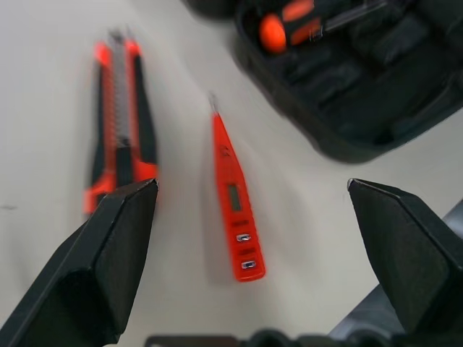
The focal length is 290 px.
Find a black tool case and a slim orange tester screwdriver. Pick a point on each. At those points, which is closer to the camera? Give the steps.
Black tool case: at (365, 88), depth ≈ 20.1 cm
Slim orange tester screwdriver: at (244, 251), depth ≈ 15.2 cm
Compare the depths: 15.2 < 20.1
Closer: slim orange tester screwdriver
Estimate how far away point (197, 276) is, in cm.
14.9
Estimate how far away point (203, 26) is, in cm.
21.4
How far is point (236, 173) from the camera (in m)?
0.171
